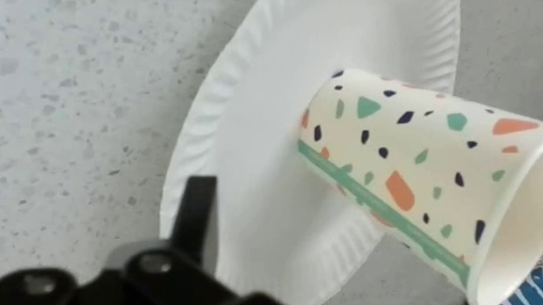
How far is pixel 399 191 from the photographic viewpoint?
0.912ft

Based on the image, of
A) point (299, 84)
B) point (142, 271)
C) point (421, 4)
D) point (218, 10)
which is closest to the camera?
point (142, 271)

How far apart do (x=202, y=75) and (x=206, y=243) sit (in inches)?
5.46

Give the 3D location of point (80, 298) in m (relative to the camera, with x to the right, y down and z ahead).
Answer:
(-0.033, 0.025, 0.111)

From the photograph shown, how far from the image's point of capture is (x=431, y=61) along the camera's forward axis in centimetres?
37.9

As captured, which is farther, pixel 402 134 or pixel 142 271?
pixel 402 134

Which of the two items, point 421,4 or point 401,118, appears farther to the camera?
point 421,4

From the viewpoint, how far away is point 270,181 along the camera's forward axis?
0.321 m

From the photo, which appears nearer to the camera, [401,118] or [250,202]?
[401,118]

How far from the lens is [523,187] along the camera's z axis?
10.88 inches

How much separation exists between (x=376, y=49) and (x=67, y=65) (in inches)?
7.11

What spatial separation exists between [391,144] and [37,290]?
0.201 meters

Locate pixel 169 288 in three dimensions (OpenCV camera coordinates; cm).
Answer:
(-1.7, 2.3, 10.9)

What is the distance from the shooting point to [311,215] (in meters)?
0.363

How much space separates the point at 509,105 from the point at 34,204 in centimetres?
40.6

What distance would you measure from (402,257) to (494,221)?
24.5 centimetres

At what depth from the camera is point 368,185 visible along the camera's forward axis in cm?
29.1

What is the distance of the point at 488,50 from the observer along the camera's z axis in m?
0.443

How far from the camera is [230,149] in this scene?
28.8 centimetres

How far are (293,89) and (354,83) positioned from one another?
32mm

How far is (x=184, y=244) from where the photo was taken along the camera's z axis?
126mm

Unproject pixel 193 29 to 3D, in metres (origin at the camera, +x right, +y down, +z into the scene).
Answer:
(-0.030, -0.047, 0.244)

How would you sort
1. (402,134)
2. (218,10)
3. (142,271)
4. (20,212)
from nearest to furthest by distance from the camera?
(142,271) < (20,212) < (218,10) < (402,134)
